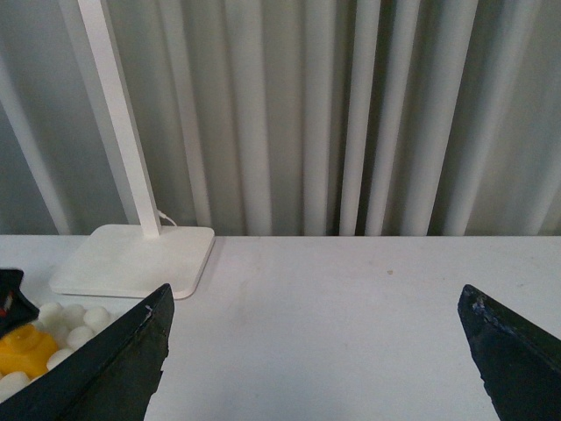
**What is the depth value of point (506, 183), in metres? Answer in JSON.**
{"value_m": 0.602}

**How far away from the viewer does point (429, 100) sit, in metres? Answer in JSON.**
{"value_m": 0.504}

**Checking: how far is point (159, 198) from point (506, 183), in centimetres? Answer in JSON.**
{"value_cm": 61.6}

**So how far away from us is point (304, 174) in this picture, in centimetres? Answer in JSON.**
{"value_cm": 59.3}

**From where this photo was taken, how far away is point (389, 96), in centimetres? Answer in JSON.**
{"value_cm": 50.1}

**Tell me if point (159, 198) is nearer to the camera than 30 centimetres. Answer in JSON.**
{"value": false}

